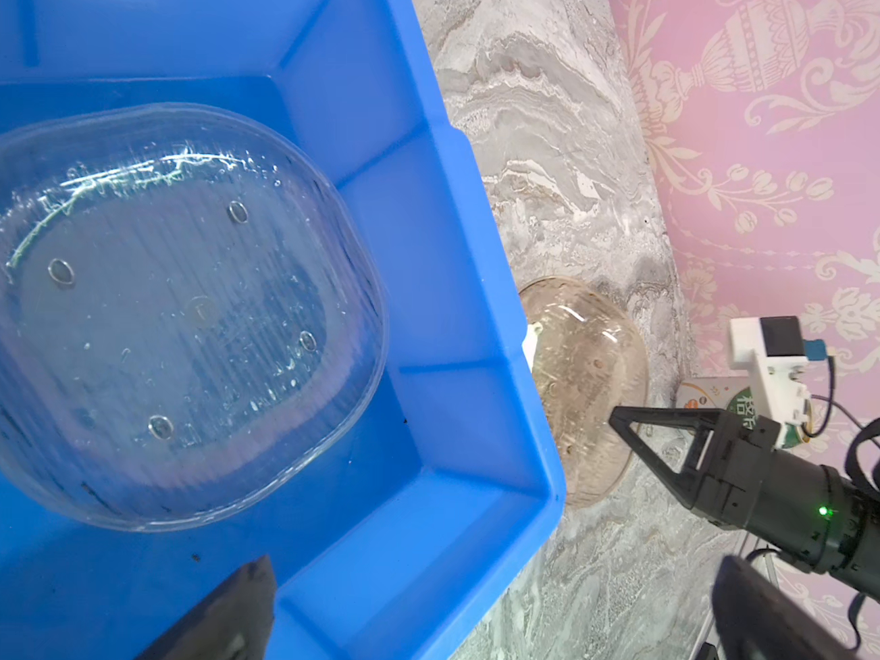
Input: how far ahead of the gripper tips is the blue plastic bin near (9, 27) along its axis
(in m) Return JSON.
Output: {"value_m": 0.105}
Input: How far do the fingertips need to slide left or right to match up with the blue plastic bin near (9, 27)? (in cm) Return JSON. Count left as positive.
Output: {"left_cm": 14.8}
